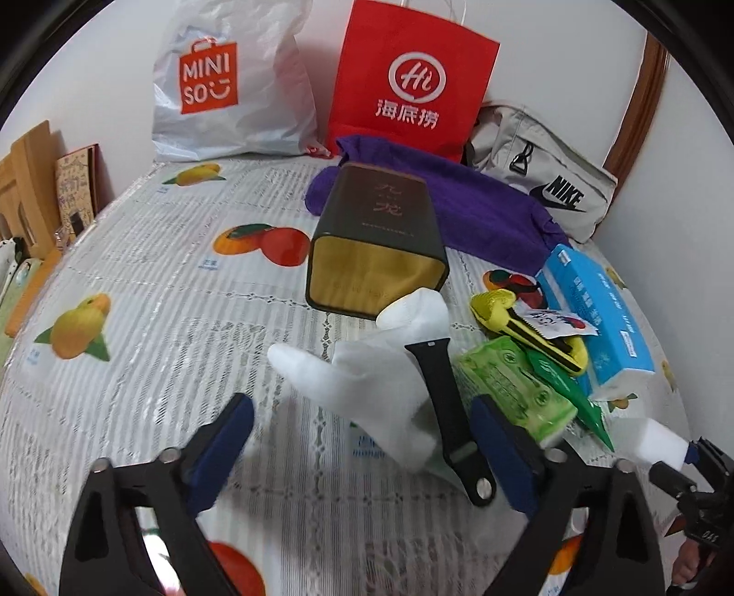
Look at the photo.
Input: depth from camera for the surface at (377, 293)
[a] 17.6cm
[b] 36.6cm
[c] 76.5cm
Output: a
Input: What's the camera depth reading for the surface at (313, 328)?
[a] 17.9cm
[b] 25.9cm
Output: a
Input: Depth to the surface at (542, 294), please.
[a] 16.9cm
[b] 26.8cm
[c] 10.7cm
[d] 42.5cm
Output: b
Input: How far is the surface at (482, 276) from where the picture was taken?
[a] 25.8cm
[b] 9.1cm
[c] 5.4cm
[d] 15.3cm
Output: a
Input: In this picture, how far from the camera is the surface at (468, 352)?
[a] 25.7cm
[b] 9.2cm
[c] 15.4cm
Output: c
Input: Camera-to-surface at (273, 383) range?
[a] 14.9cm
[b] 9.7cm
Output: a
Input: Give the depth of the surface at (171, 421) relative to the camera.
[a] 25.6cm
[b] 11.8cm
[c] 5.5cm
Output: b
